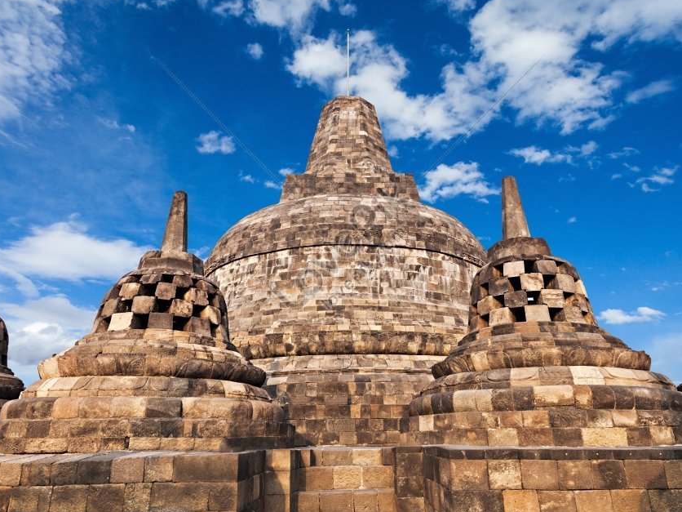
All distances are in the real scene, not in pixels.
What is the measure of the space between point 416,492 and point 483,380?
2135 mm

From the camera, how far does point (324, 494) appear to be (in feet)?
25.1

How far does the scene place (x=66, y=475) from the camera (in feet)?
19.6

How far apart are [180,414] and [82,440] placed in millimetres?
1330

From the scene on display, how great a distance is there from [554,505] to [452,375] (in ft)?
10.6

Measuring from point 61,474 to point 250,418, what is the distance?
3073 mm

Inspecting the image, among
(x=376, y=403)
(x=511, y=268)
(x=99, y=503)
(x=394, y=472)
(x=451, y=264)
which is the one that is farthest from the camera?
(x=451, y=264)

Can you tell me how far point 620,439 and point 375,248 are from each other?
1038cm

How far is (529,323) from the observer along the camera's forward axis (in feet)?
30.4

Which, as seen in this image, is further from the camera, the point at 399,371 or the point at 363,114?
the point at 363,114

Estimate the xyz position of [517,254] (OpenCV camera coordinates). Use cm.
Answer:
(354, -3, 1032)

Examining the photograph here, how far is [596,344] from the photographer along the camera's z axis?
869 centimetres

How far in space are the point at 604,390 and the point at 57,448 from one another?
26.1 ft

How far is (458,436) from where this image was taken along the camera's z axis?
8.20 metres

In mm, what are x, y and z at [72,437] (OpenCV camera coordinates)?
(-3793, 2557, 7395)

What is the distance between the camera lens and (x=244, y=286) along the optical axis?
17.5 metres

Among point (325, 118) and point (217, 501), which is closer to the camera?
point (217, 501)

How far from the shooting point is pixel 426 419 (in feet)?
29.5

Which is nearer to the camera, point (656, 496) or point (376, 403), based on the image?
point (656, 496)

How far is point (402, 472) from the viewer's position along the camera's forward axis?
7.66 meters

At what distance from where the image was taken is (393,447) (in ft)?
26.3

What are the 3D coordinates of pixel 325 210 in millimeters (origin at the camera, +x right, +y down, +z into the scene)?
(-545, -1583, 17934)

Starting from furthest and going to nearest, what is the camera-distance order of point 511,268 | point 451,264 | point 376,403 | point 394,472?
point 451,264, point 376,403, point 511,268, point 394,472
